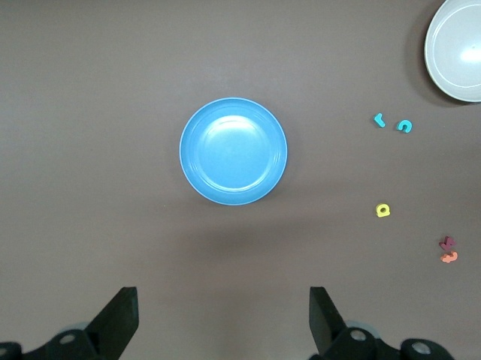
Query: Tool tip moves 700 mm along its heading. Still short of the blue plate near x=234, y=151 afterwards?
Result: no
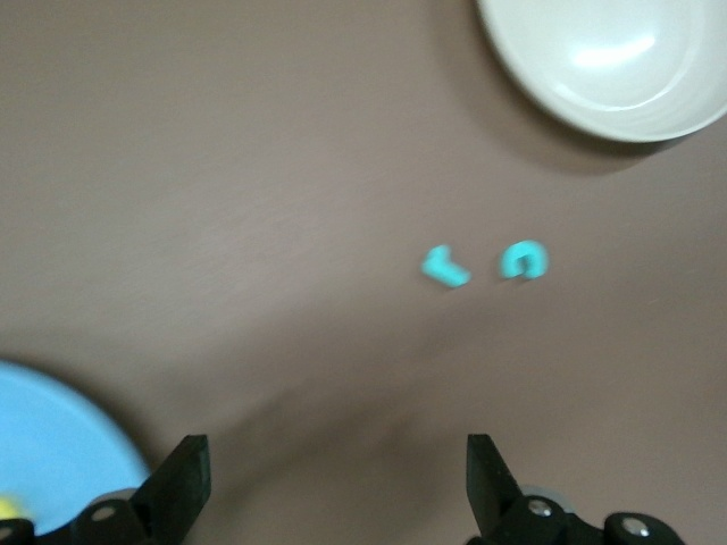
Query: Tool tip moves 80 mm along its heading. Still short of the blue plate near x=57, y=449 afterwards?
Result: no
